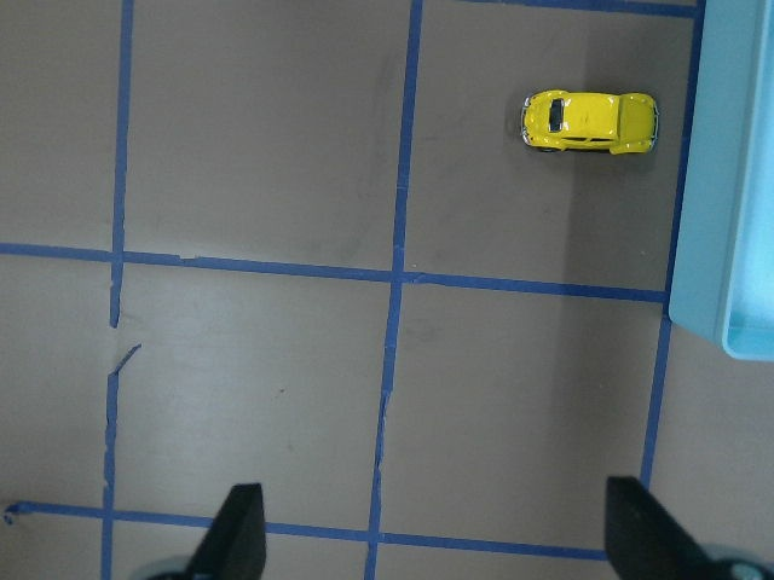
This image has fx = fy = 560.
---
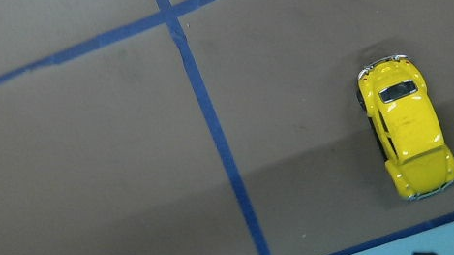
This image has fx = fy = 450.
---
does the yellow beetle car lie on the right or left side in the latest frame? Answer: right
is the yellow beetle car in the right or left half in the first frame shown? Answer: right
